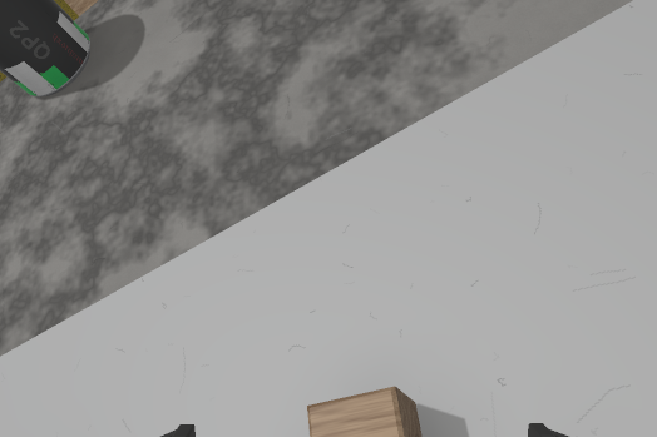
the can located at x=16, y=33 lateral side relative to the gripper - left
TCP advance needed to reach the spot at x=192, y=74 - 21 centimetres
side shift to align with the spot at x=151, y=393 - left 10 centimetres
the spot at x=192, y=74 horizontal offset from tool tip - left 10 centimetres
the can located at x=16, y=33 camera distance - 36 centimetres
